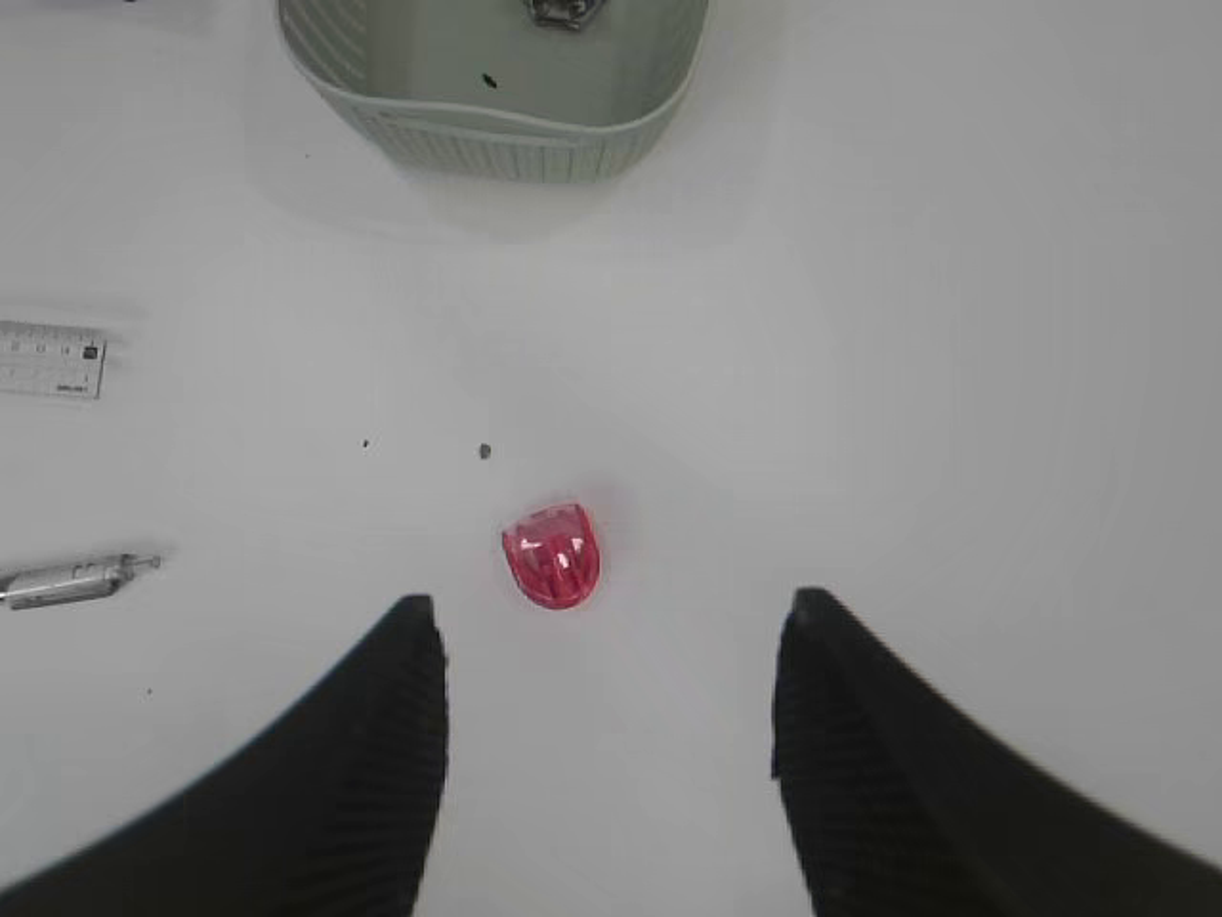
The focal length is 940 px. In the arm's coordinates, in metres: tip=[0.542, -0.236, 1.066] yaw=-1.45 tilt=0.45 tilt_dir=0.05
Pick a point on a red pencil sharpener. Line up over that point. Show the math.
Red pencil sharpener: pixel (556, 558)
Spot straight below the gripper: (571, 496)
Offset right in the image: about -0.006 m
Offset up in the image: about -0.024 m
Image right, in the arm's axes = (cos(yaw), sin(yaw)) = (cos(-1.45), sin(-1.45)) = (0.121, -0.993)
Image up, in the arm's axes = (-sin(yaw), cos(yaw)) = (0.993, 0.121)
Move = offset right * image right + offset up * image up = -0.006 * (0.121, -0.993) + (-0.024) * (0.993, 0.121) = (-0.025, 0.003) m
New position = tip + move = (0.542, -0.236) + (-0.025, 0.003) = (0.517, -0.233) m
Distance to move = sqrt((-0.025)^2 + 0.003^2) = 0.025 m
Lined up before moving (within 0.02 m)? 0.025 >= 0.02, so no
